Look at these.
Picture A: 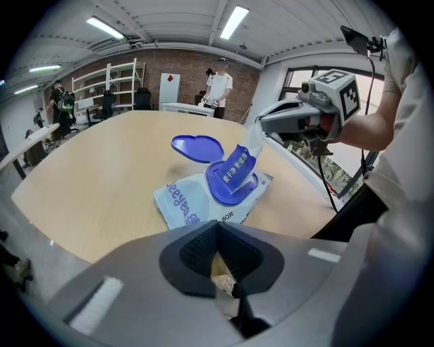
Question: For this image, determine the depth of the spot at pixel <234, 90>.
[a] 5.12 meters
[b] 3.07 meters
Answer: b

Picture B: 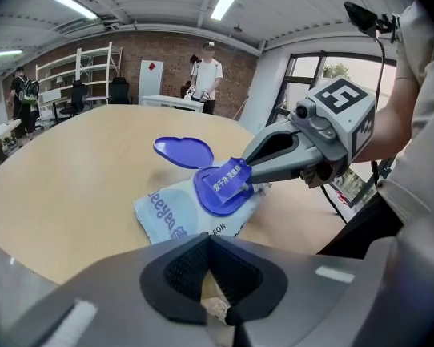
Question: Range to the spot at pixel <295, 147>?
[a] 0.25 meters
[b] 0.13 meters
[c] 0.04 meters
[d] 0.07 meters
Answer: b

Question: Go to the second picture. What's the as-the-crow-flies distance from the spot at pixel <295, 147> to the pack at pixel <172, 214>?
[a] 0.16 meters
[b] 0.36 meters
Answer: a

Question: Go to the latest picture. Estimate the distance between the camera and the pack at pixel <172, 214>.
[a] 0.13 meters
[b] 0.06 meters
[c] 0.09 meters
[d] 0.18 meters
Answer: a

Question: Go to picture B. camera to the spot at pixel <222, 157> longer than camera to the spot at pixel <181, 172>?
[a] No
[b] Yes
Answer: b

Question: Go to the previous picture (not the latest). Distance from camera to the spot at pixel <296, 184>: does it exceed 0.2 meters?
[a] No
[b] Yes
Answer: b

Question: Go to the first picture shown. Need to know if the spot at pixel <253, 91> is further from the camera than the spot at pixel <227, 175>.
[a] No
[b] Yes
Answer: b

